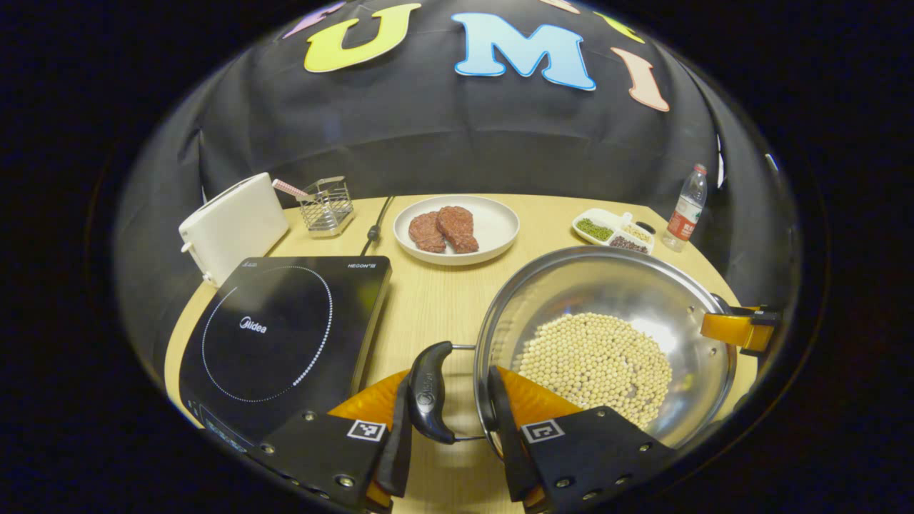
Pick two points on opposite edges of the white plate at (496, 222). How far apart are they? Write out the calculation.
Actual size ≈ 21.3 cm
Edge pixels: (393, 230), (518, 230)
Size in the image = 518 - 393 = 125 px
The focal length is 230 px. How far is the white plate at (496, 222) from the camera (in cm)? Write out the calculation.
Depth = focal length · actual size / size in the image = 230 · 21.3 / 125 = 39.2 cm
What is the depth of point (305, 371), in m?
0.138
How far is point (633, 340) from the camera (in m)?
0.186
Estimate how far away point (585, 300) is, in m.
0.227
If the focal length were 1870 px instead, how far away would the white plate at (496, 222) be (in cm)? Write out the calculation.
Depth = focal length · actual size / size in the image = 1870 · 21.3 / 125 = 318.6 cm
